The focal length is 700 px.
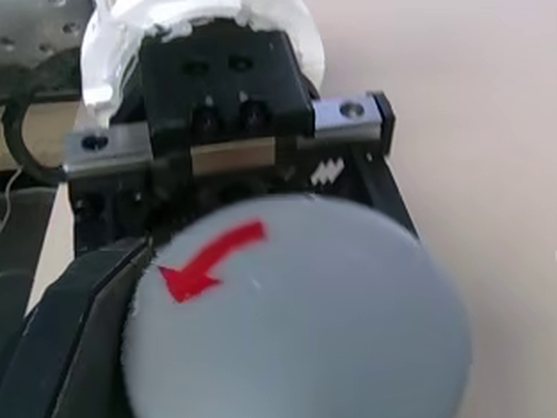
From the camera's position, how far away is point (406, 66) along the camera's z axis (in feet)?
1.359

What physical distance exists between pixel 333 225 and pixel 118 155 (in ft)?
0.202

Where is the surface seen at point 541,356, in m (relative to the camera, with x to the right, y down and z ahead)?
(0.105, 0.059, 0.273)

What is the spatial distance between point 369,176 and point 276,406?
0.259 feet

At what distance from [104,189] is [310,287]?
7.0cm

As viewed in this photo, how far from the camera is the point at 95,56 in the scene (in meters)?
0.186

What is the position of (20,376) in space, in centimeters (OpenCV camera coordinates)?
(-3.1, 2.0, 8.4)

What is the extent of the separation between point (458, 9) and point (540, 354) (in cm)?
26.4

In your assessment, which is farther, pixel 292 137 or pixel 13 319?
pixel 13 319

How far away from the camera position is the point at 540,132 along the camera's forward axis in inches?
14.41

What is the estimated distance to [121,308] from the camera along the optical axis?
4.22 inches

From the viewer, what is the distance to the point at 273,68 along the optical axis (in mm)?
158

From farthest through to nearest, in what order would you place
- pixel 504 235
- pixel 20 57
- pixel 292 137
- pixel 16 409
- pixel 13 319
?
pixel 13 319, pixel 504 235, pixel 20 57, pixel 292 137, pixel 16 409

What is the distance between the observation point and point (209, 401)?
0.314ft

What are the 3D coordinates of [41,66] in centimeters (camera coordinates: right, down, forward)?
(-7.9, -4.8, 23.9)

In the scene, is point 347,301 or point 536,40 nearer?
point 347,301

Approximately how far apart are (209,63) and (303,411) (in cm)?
9.1

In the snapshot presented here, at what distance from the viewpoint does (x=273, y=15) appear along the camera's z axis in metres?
0.181

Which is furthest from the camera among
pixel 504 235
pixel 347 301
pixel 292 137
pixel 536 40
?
pixel 536 40

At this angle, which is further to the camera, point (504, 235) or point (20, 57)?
point (504, 235)

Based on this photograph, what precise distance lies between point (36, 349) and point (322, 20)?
40.0 centimetres

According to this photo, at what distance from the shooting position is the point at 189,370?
9.9cm

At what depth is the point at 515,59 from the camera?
1.358ft
